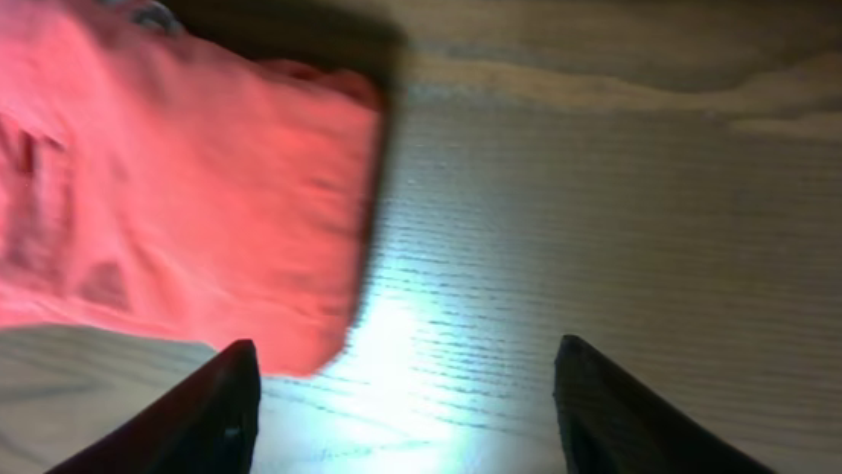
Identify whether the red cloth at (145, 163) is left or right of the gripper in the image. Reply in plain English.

My answer: left.

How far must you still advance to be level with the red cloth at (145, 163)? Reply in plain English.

That'd be 11.8 centimetres.

